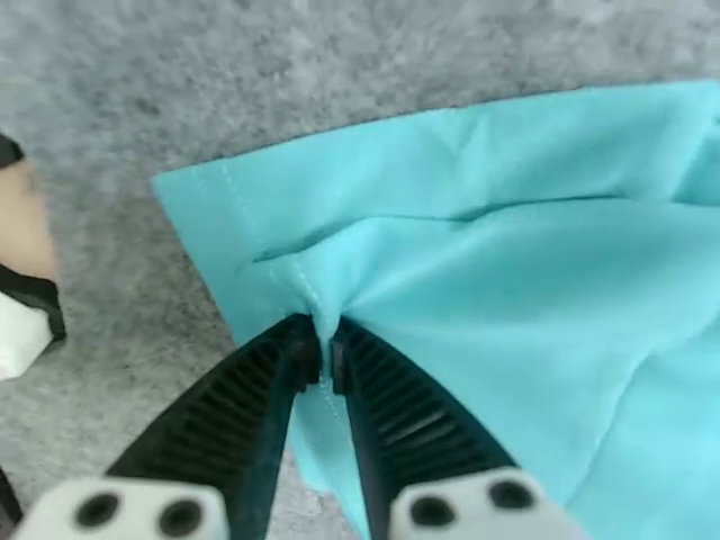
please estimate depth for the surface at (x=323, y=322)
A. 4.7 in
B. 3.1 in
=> A
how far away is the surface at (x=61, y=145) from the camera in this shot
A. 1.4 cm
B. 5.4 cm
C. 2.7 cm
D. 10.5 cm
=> D
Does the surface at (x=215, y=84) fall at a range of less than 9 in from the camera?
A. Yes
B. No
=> A
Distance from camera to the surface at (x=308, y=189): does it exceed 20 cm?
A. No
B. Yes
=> A
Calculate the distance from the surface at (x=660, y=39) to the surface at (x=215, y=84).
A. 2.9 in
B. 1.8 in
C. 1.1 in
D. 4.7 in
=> A
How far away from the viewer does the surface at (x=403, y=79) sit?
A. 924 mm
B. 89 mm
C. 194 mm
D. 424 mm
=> B
